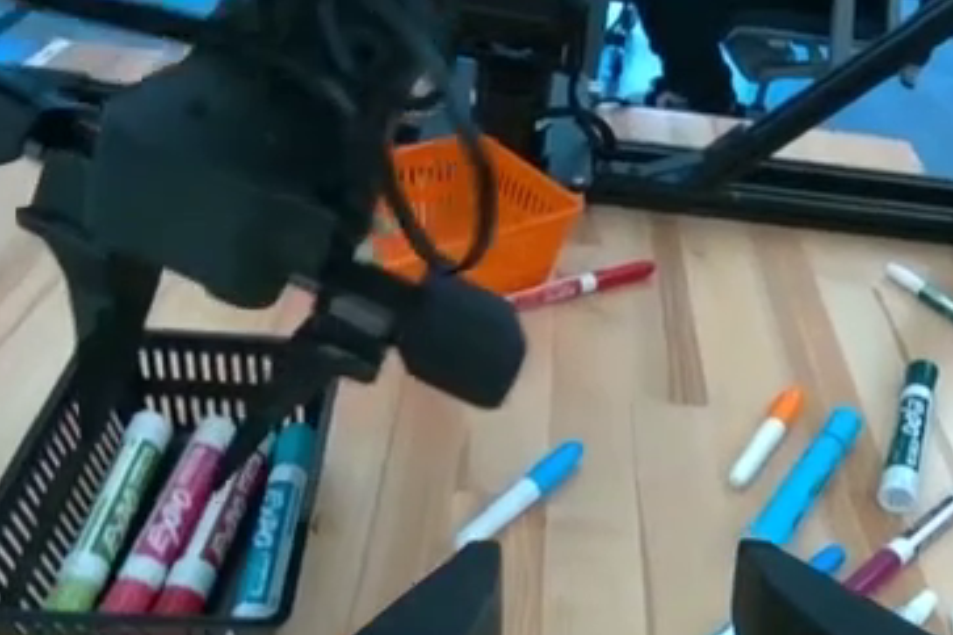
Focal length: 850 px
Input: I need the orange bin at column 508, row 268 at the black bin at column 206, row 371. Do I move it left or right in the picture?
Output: Left
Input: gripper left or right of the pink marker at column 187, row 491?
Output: Right
